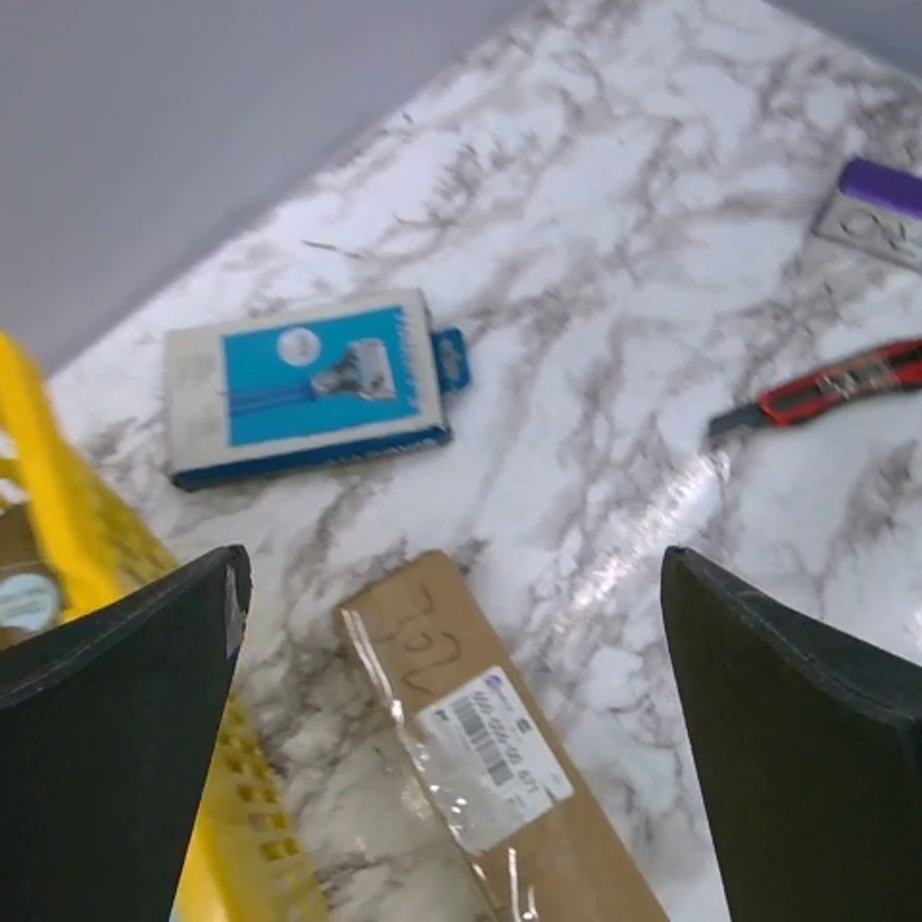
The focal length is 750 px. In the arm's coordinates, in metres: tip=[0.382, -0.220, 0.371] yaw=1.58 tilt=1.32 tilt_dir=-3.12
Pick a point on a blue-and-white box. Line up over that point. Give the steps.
Blue-and-white box: at (339, 383)
Where the gripper would land: (493, 730)
Gap right in the picture ≈ -0.109 m
Gap up in the picture ≈ 0.237 m
Picture right, in the arm's axes = (cos(yaw), sin(yaw)) = (cos(1.58), sin(1.58)) = (-0.009, 1.000)
Picture up, in the arm's axes = (-sin(yaw), cos(yaw)) = (-1.000, -0.009)
Move = gap right × picture right + gap up × picture up = -0.109 × (-0.009, 1.000) + 0.237 × (-1.000, -0.009) = (-0.236, -0.111) m
Goal = tip + move = (0.382, -0.220) + (-0.236, -0.111) = (0.146, -0.331) m
Length of the move = √((-0.236)² + (-0.111)²) = 0.261 m
Lined up to begin with (within 0.02 m)? 0.261 ≥ 0.02, so no
